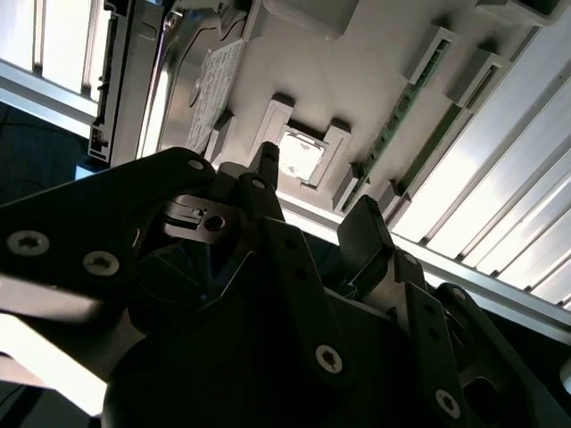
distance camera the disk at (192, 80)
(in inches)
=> 5.7
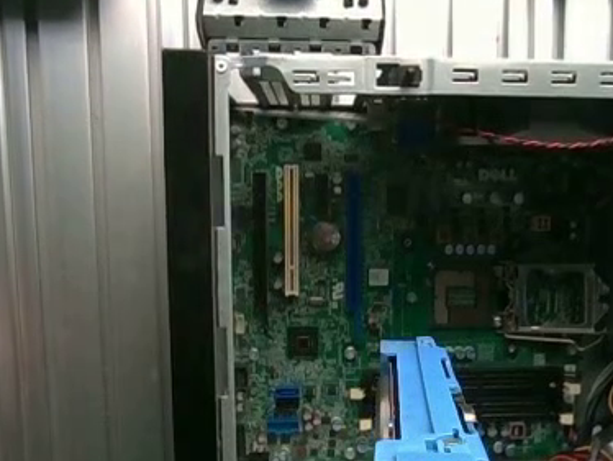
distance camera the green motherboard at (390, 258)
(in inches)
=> 17.3
